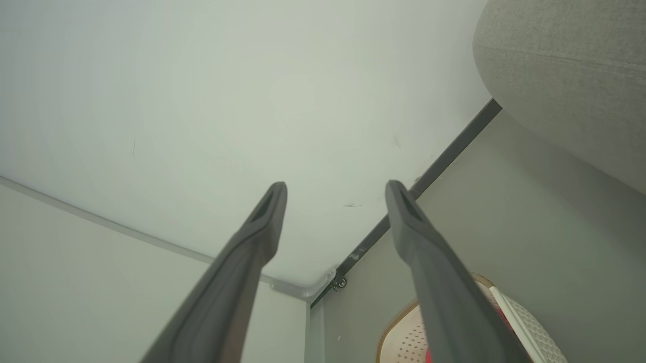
please estimate depth for the point at (97, 174)
Answer in centimeters. Answer: The depth of the point at (97, 174) is 78.1 centimeters.
please estimate depth for the point at (272, 27)
Answer in centimeters. Answer: The depth of the point at (272, 27) is 55.5 centimeters.
please estimate depth for the point at (413, 113)
Answer in centimeters. Answer: The depth of the point at (413, 113) is 66.4 centimeters.
